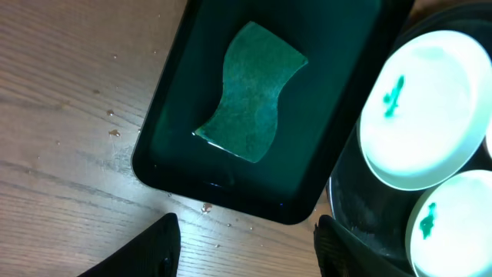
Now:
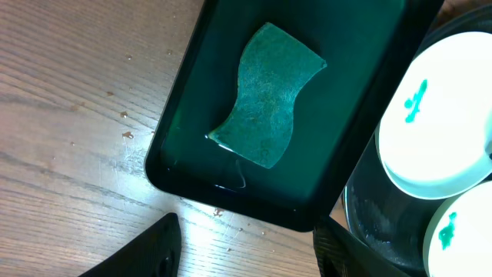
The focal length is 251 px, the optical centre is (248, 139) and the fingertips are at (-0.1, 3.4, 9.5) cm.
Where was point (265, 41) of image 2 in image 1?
[248, 39]
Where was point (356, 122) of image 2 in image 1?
[338, 117]
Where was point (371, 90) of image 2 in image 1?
[351, 86]
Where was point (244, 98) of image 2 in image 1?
[229, 95]
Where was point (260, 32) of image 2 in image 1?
[244, 31]
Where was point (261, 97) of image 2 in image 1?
[245, 94]
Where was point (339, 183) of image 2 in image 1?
[323, 176]
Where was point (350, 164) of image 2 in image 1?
[333, 157]
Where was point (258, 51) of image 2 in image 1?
[242, 49]
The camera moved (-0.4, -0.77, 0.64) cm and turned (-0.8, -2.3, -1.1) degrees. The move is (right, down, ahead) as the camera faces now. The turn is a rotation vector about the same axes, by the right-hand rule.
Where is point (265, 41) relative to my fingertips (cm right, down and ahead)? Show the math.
In image 1: (248, 39)
Lens distortion: small
Without the rotation = (248, 39) rotated by (0.8, 2.3, 1.1) degrees = (260, 35)
Parallax in y = 35 - 41 = -6 px, too small to triangulate
Estimated depth ≈ 21.3 cm
Right of the camera = (x - centre x) × depth / focal length = (265 - 248) × 21.3 / 251 = 1.4 cm
Down from the camera = (y - centre y) × depth / focal length = (41 - 139) × 21.3 / 251 = -8.3 cm
Offset = (right, down, depth) - fingertips = (1.4, -8.3, 21.3) - (-0.1, 3.4, 9.5) = (1.5, -11.7, 11.8) cm
Would closing now pinch that exact spot? no
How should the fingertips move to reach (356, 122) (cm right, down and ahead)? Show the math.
In image 1: (338, 117)
Lens distortion: small
Without the rotation = (338, 117) rotated by (0.8, 2.3, 1.1) degrees = (350, 115)
Parallax in y = 115 - 122 = -7 px, too small to triangulate
Estimated depth ≈ 26.8 cm
Right of the camera = (x - centre x) × depth / focal length = (356 - 248) × 26.8 / 251 = 11.5 cm
Down from the camera = (y - centre y) × depth / focal length = (122 - 139) × 26.8 / 251 = -1.8 cm
Offset = (right, down, depth) - fingertips = (11.5, -1.8, 26.8) - (-0.1, 3.4, 9.5) = (11.6, -5.2, 17.3) cm
Would closing now pinch that exact spot? no
